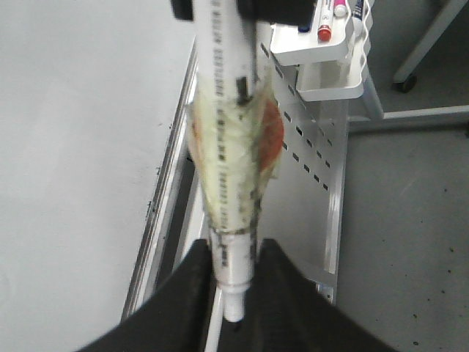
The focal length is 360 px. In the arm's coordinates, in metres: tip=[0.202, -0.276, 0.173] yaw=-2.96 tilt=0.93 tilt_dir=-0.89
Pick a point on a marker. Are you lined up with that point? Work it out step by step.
Marker: at (325, 31)
Spot straight below the gripper: (233, 264)
Gap right in the image ~ -0.015 m, ignoring height (the point only appears right of the landing spot because of the viewpoint)
Gap up in the image ~ 0.282 m
Image right, in the arm's axes = (cos(yaw), sin(yaw)) = (cos(-2.96), sin(-2.96)) = (-0.984, -0.181)
Image up, in the arm's axes = (-sin(yaw), cos(yaw)) = (0.181, -0.984)
Move = gap right * image right + gap up * image up = -0.015 * (-0.984, -0.181) + 0.282 * (0.181, -0.984) = (0.066, -0.275) m
New position = tip + move = (0.202, -0.276) + (0.066, -0.275) = (0.268, -0.551) m
Distance to move = sqrt(0.066**2 + (-0.275)**2) = 0.283 m
Lined up (within 0.02 m)? 0.283 >= 0.02, so no
